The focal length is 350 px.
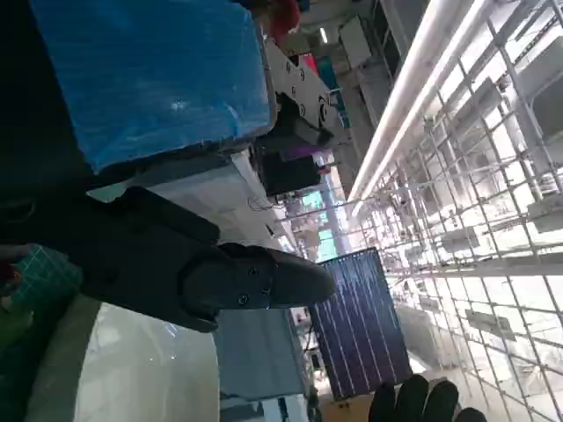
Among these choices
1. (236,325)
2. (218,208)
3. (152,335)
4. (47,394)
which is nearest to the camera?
(47,394)

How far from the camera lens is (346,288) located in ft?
4.864

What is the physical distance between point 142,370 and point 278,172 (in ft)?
6.871

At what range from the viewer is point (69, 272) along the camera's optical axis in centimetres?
28.7

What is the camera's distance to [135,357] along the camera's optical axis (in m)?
0.351

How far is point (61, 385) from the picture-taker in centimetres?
20.1

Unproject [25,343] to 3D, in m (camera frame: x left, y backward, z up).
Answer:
(0.169, -0.227, -0.087)

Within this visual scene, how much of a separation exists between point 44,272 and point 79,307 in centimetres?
4.3

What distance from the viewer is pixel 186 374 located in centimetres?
41.1

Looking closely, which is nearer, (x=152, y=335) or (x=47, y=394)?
(x=47, y=394)

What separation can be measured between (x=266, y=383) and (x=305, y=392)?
0.443ft

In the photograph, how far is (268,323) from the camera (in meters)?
1.182

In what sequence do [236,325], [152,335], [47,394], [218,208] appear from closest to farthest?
[47,394] → [152,335] → [236,325] → [218,208]

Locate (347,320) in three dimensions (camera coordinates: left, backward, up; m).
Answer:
(-0.285, -1.453, -0.453)

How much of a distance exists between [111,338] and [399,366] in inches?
52.83

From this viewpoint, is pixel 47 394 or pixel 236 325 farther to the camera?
pixel 236 325

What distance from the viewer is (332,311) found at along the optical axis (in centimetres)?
147.2

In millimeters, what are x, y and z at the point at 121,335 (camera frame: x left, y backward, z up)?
(156, -337, -120)

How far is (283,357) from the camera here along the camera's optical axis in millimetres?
1136

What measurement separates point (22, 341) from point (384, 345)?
1401mm

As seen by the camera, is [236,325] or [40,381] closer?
[40,381]

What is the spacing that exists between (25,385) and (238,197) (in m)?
2.225

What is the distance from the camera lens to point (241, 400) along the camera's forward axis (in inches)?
44.39
